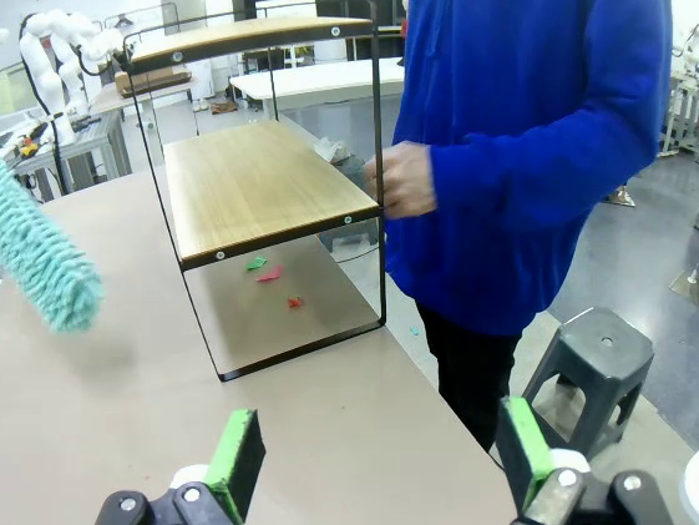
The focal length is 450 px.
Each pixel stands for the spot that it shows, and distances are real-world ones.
- Find the distance between point <576, 167> and point <513, 154>.
- 6 centimeters.
- Does point <624, 262> lie farther from the camera than point <513, 154>?
- Yes.
- Could you check if point <695, 368> is closer to the camera than 87 centimeters?
- No.
